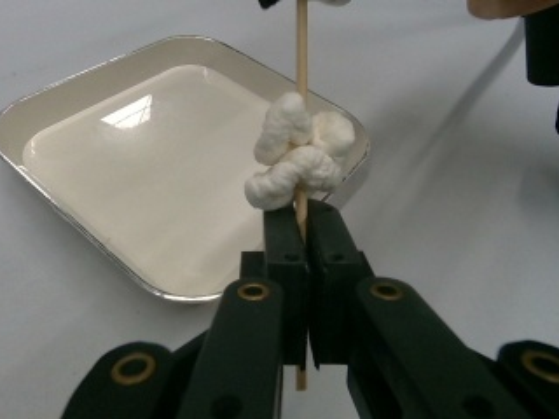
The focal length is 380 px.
**Question:** Seen from the camera, which is farther off, the spot at pixel 320,84 or the spot at pixel 117,327?
**Answer:** spot at pixel 320,84

**Question:** Depth reading at the spot at pixel 13,276? [meters]
**Answer:** 0.15

**Question:** Farther one, the spot at pixel 213,54 or the spot at pixel 357,288?
**Answer:** spot at pixel 213,54

**Question:** How far off is the spot at pixel 32,386 from whoever took this picture? [meters]
**Answer:** 0.12

**Question:** How far apart, point to point, are the spot at pixel 357,288 and the spot at pixel 13,276? [meters]
**Answer:** 0.14

**Question:** Measure the spot at pixel 117,327 to the spot at pixel 320,84, straight line. [meters]
**Answer:** 0.21

**Question:** Need depth of the spot at pixel 28,79 from the camera. [meters]
**Answer:** 0.22

